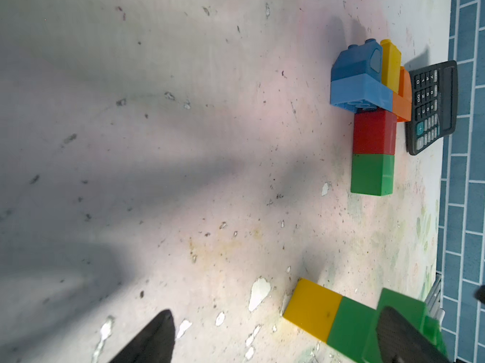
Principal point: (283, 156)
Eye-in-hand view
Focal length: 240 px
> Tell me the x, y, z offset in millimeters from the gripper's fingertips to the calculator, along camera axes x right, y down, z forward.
(254, -192, 292)
